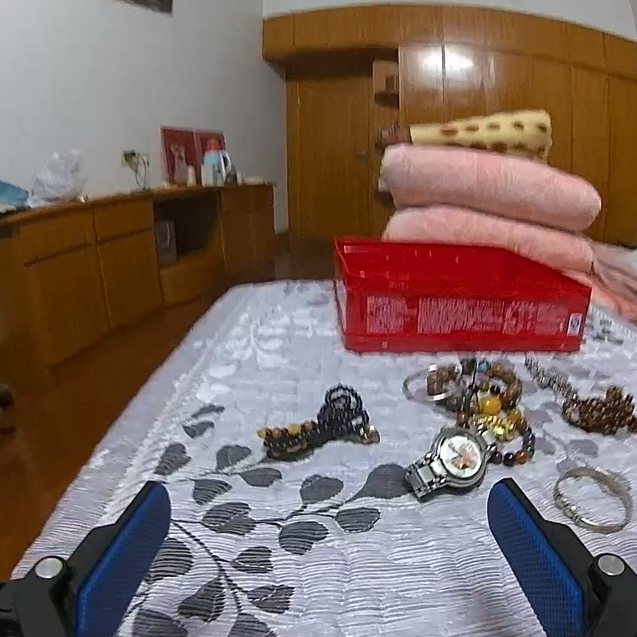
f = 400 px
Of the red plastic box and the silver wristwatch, the silver wristwatch is less tall.
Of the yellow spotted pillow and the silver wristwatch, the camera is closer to the silver wristwatch.
